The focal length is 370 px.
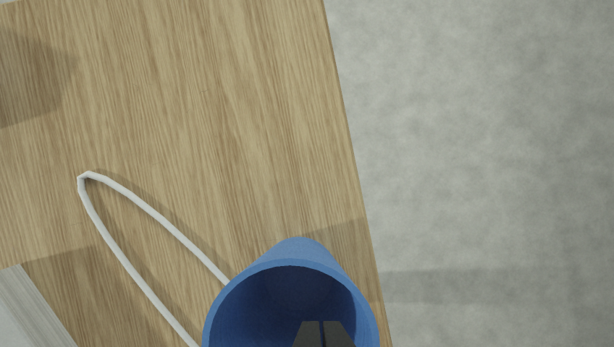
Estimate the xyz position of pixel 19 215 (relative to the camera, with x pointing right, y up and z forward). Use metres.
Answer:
(-0.195, -0.029, 0.251)

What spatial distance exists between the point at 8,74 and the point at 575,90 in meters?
1.39

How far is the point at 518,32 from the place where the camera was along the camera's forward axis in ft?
3.78

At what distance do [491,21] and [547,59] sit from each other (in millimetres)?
211

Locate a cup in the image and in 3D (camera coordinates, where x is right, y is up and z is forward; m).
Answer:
(288, 300), at (-0.012, -0.085, 0.247)

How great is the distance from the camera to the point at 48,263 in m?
0.25

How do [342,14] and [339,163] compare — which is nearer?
[339,163]

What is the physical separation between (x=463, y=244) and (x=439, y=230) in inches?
3.42

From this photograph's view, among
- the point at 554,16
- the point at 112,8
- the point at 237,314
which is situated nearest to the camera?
the point at 237,314

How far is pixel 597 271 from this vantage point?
3.843ft

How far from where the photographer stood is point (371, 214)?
1.18 meters

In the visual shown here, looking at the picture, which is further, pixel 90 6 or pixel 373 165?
pixel 373 165

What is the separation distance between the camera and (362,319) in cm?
16.7

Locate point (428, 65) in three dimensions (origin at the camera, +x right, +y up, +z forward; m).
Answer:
(0.379, 0.338, 1.158)

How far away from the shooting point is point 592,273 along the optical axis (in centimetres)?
117.2

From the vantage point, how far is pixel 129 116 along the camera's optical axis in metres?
0.25

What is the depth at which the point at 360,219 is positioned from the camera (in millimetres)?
248

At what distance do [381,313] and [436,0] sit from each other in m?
1.16
